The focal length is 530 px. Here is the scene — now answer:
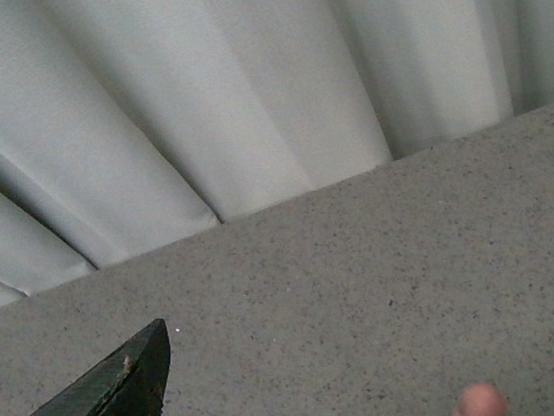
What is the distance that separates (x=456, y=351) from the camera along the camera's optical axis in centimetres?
31.8

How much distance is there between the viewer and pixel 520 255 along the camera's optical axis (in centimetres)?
33.8

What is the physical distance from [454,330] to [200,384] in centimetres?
18.9

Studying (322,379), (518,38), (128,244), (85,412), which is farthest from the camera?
(128,244)

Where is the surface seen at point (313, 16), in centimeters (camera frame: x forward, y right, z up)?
(36.6, 2.6, 13.2)

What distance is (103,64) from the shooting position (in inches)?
15.89

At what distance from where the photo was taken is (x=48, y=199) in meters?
0.49

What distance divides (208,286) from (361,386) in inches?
6.68

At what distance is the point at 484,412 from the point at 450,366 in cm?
24.0

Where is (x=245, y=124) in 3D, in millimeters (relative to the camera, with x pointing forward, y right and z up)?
(422, -24, 65)

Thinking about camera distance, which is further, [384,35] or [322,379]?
[384,35]

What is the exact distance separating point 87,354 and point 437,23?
15.41 inches

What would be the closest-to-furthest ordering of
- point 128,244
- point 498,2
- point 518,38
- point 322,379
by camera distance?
point 322,379
point 498,2
point 518,38
point 128,244

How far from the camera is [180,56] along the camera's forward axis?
1.266 ft

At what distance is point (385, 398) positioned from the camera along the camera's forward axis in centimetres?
32.2

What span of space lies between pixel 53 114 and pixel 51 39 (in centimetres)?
5.2

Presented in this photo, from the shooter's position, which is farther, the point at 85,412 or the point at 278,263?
the point at 278,263

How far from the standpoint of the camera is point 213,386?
38.8cm

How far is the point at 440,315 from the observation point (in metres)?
0.34

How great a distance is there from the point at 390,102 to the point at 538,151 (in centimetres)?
13.1

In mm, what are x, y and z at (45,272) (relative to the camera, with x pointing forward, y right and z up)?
(534, -221, -62)

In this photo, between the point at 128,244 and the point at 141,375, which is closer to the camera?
the point at 141,375

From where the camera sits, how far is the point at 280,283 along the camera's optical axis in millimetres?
419
